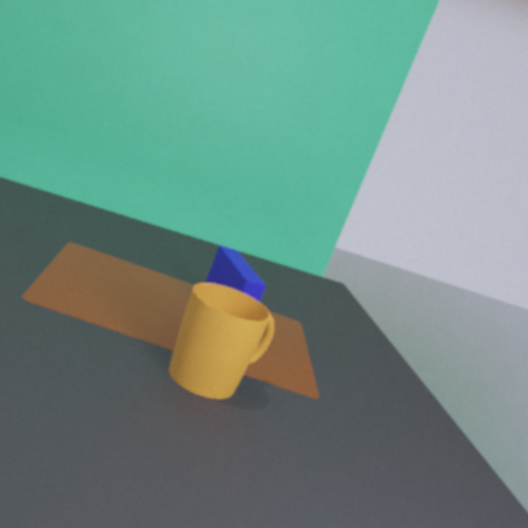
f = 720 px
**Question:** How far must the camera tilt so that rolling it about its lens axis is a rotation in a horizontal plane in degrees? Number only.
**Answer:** 75

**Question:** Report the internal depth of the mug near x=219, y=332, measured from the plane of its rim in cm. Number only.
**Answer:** 9

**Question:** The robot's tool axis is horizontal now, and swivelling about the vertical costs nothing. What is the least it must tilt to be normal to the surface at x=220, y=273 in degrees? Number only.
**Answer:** 0

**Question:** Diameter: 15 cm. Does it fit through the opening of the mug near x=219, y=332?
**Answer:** No.

